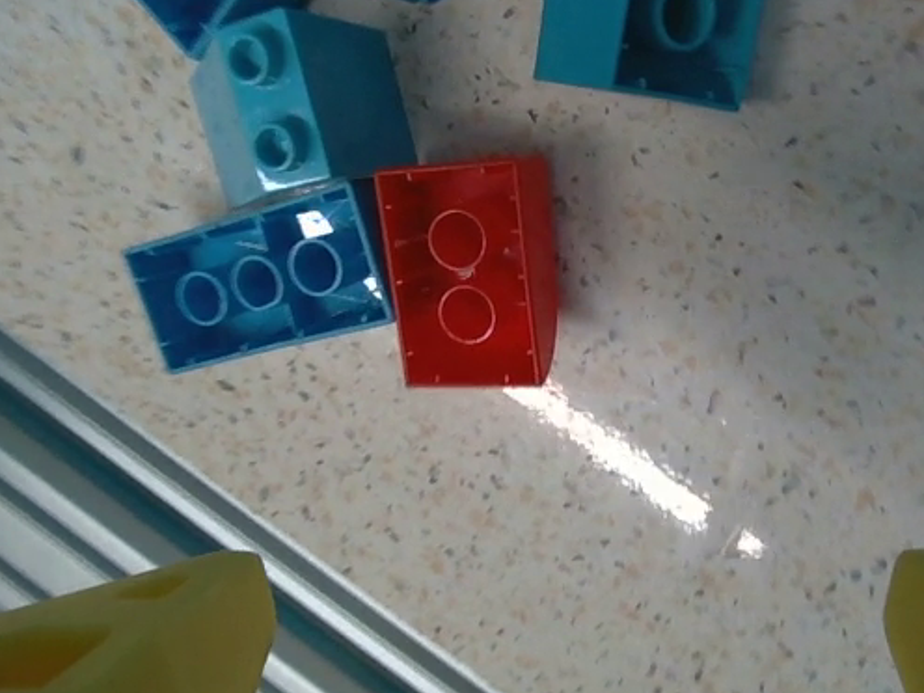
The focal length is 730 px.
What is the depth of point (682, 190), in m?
0.159
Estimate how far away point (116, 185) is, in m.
0.194
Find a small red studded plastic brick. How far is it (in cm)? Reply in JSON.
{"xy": [470, 228], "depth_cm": 15.3}
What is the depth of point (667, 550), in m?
0.182
